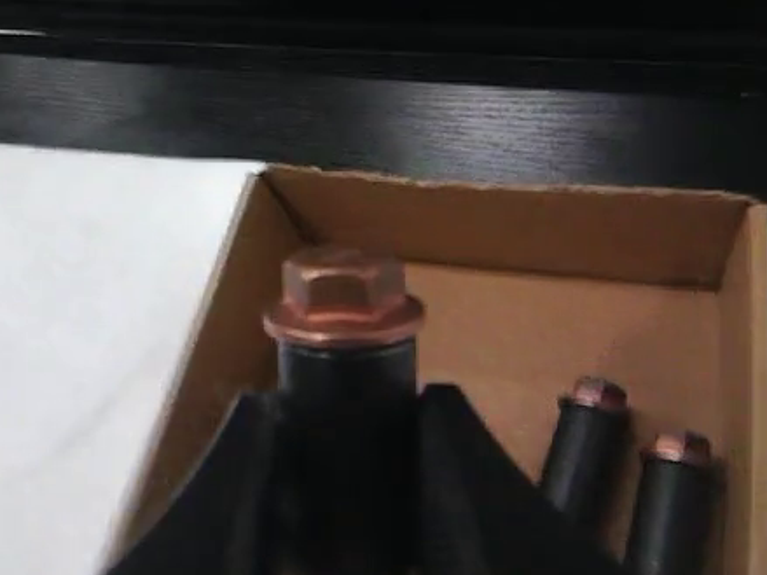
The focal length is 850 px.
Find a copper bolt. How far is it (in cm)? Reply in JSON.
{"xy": [345, 299], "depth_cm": 10.4}
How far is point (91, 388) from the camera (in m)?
0.268
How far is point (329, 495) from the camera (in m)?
0.105
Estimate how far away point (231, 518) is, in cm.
9.1
